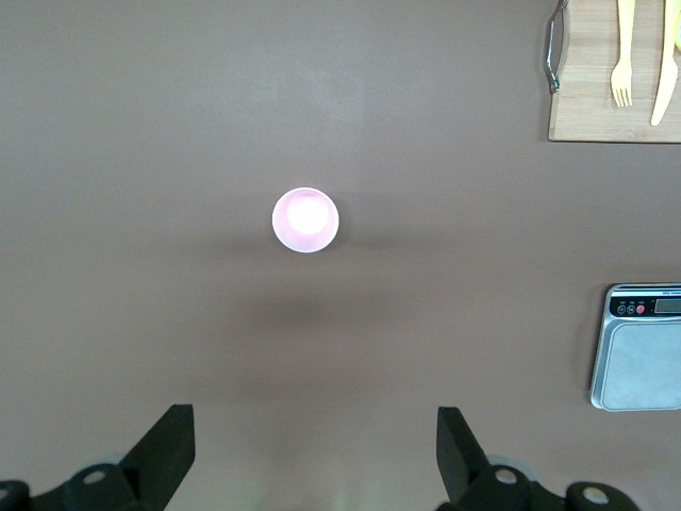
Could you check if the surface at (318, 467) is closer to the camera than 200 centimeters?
Yes
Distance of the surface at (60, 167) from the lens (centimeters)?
52.3 centimeters
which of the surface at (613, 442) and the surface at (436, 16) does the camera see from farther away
The surface at (613, 442)
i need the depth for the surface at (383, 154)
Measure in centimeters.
54.4 centimeters
